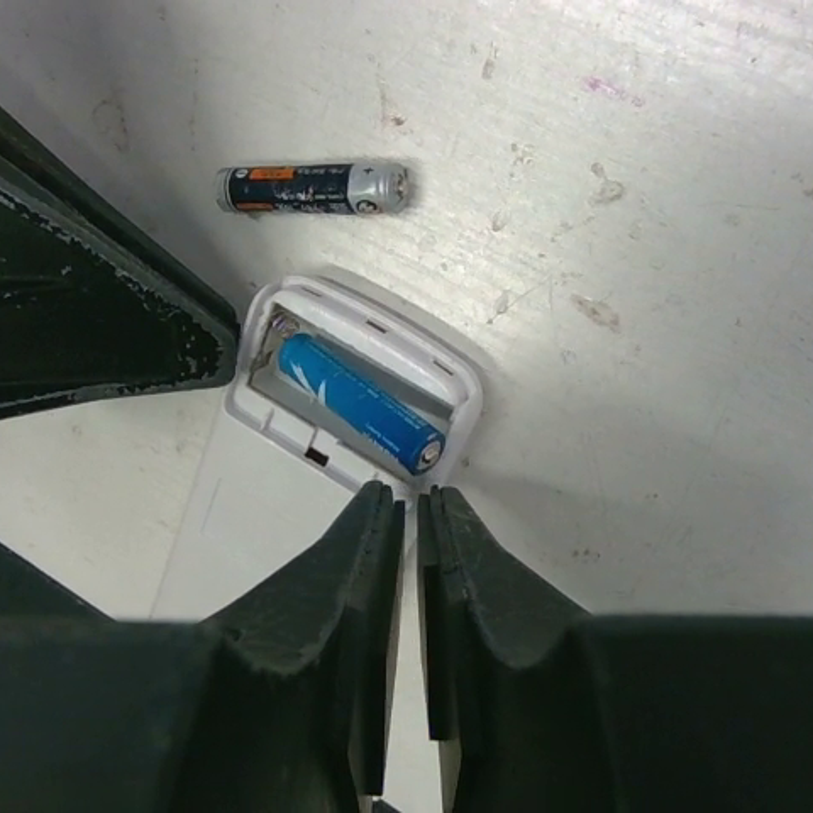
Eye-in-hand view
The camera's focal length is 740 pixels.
(1) Checking: how far is the dark battery at (361,187) from my camera right now in inches?
Solution: Depth: 5.8 inches.
(2) Estimate the distance between the camera and the blue battery at (356,398). Measure in inches.
Solution: Close to 6.0 inches.
(3) Is the blue battery at (356,398) on the left or right of the gripper as seen in the photo?
Solution: Left!
